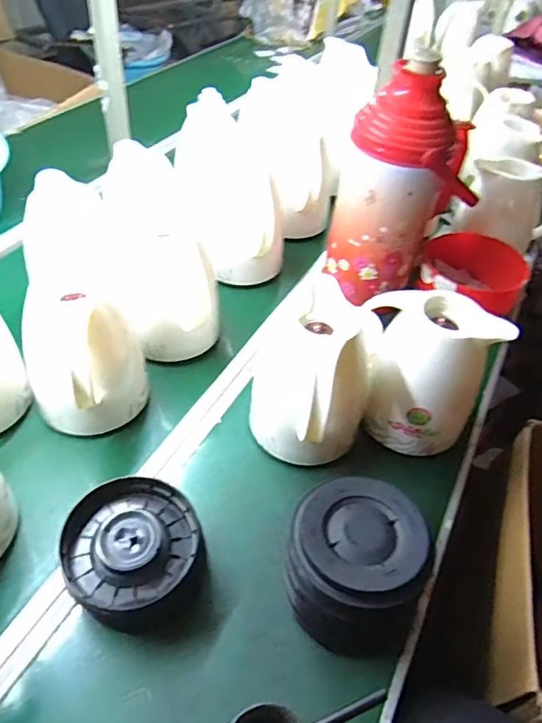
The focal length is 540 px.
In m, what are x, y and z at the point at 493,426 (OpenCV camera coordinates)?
(0.550, 0.161, 1.336)

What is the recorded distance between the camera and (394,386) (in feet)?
2.196

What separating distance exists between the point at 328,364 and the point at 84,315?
0.275 metres

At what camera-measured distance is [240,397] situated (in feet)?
2.574

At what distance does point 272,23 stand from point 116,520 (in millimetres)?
2172

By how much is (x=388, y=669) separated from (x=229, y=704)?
0.160 meters

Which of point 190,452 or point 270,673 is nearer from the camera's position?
point 270,673

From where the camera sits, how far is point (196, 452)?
72.5 cm

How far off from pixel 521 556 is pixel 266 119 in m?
0.906

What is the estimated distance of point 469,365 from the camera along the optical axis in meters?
0.635

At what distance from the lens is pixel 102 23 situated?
1.058 m

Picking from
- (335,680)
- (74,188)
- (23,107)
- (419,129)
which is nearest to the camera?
(335,680)

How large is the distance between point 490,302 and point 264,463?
57.7 cm

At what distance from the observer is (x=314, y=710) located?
514 millimetres

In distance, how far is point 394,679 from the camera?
20.98 inches

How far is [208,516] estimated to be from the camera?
649 millimetres

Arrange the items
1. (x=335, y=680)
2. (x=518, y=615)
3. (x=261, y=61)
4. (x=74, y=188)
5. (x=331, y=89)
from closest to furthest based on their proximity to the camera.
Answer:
(x=335, y=680) < (x=518, y=615) < (x=74, y=188) < (x=331, y=89) < (x=261, y=61)

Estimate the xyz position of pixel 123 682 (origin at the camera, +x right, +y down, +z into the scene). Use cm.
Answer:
(-14.0, 30.6, 51.5)

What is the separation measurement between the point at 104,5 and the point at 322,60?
25.29 inches

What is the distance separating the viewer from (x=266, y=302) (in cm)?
101.5

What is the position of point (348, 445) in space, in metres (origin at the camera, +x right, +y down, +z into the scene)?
(0.102, 0.111, 0.712)

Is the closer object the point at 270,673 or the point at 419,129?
the point at 270,673
